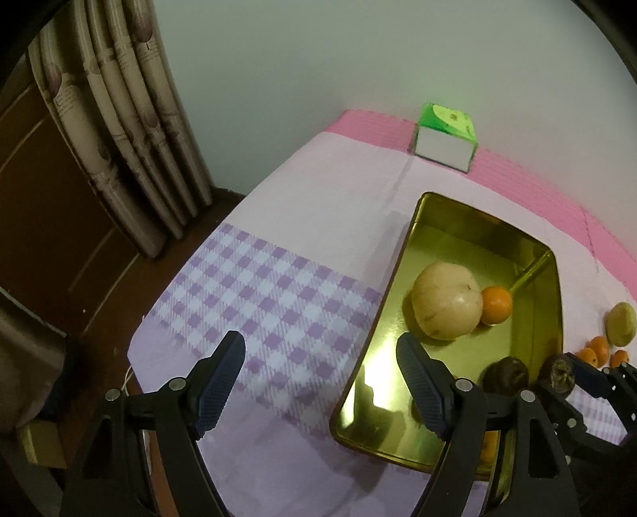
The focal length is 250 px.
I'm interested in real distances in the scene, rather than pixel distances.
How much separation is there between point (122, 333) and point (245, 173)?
845 millimetres

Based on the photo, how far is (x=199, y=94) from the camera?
591mm

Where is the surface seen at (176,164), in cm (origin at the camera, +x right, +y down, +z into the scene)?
(-58.0, -42.7, 81.4)

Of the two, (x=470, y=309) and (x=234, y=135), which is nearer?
(x=470, y=309)

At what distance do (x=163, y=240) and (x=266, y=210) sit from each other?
0.881 metres

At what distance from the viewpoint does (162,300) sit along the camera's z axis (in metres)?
0.227

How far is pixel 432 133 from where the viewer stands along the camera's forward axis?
0.299 m

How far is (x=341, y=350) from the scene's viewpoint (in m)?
0.196

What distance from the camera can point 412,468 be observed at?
103mm

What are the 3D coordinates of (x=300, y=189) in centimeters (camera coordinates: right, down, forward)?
(-2.4, -10.2, 30.4)

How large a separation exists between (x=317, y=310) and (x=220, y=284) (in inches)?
4.06

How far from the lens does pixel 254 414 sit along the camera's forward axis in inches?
6.66

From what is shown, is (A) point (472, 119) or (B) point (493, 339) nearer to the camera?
(B) point (493, 339)

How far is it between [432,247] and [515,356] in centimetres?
15.0

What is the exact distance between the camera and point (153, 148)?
0.668m

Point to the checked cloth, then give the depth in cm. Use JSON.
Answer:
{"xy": [254, 286], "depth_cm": 23.2}

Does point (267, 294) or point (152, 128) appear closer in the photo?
point (267, 294)

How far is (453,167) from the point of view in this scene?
32.6cm
